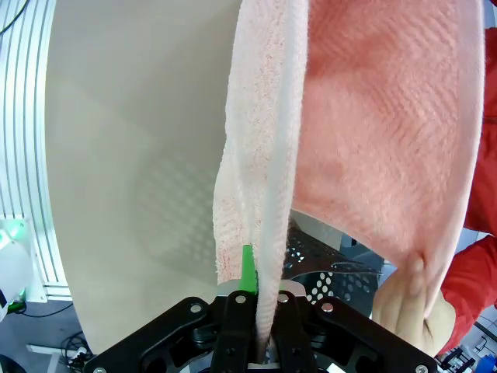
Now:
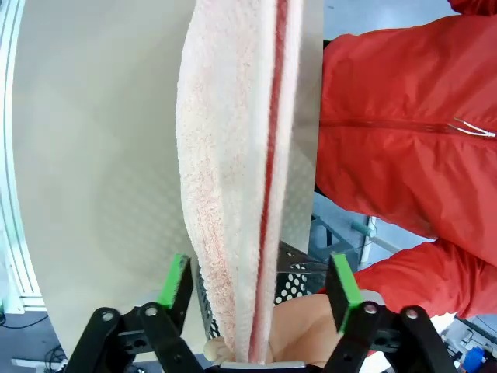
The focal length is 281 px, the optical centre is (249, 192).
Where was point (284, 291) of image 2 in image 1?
[315, 289]
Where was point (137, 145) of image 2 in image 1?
[177, 137]
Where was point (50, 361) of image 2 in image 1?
[66, 349]
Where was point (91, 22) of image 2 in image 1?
[130, 10]
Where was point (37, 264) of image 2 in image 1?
[66, 254]
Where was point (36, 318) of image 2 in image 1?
[58, 307]
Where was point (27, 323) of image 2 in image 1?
[48, 312]
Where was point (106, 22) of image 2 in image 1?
[146, 12]
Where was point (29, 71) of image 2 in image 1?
[65, 58]
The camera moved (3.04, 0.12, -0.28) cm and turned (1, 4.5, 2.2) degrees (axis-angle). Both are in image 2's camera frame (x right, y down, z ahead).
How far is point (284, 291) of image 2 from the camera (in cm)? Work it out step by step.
Same point in image 1: (315, 289)
Lens distortion: too large to triangulate
Estimated depth ≈ 59.3 cm
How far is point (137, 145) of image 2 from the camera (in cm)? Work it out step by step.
Same point in image 1: (177, 137)
Lens distortion: too large to triangulate
Estimated depth ≈ 45.0 cm
